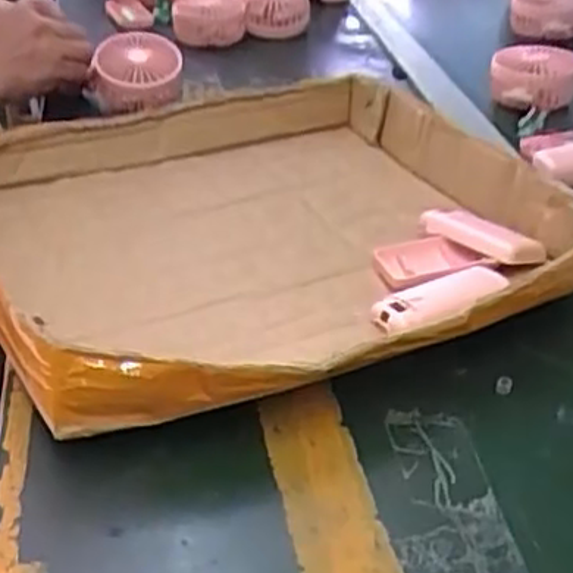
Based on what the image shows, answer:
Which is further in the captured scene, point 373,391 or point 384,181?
point 384,181

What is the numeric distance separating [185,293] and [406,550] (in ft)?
0.897

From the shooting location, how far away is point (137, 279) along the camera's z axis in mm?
673

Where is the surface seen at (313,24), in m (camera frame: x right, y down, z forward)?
(0.036, -0.360, 1.286)

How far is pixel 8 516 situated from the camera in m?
0.465

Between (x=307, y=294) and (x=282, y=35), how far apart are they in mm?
664

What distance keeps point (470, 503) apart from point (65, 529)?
21.6 centimetres

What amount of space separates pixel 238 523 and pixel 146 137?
0.464 m

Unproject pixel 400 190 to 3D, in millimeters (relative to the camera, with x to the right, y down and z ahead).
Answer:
(98, -83, 800)

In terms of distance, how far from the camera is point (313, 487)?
0.485m

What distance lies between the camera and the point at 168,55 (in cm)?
96.7

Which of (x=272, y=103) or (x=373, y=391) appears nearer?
(x=373, y=391)

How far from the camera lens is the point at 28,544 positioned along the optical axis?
44.7 cm

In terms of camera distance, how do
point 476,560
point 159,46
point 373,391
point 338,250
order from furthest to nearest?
1. point 159,46
2. point 338,250
3. point 373,391
4. point 476,560

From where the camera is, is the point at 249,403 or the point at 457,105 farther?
the point at 457,105

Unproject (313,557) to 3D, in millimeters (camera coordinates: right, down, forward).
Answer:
(14, 136, 442)

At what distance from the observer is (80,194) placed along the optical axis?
79.6 centimetres

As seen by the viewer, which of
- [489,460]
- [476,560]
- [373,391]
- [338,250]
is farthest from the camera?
[338,250]

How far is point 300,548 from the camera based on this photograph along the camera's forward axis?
1.469 feet

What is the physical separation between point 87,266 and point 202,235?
0.100m

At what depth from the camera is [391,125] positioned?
85.8 cm

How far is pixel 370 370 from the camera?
0.583 metres

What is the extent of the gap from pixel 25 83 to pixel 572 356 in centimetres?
57.8
